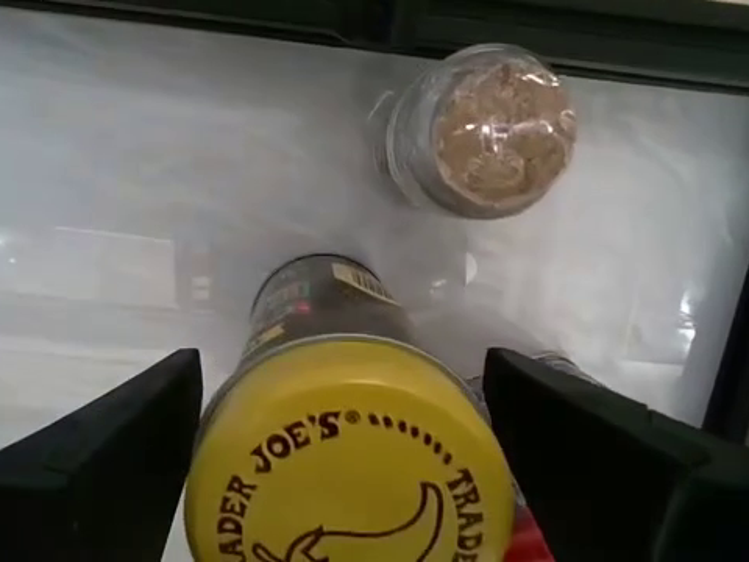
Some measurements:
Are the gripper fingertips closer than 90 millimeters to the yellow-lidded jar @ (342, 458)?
yes
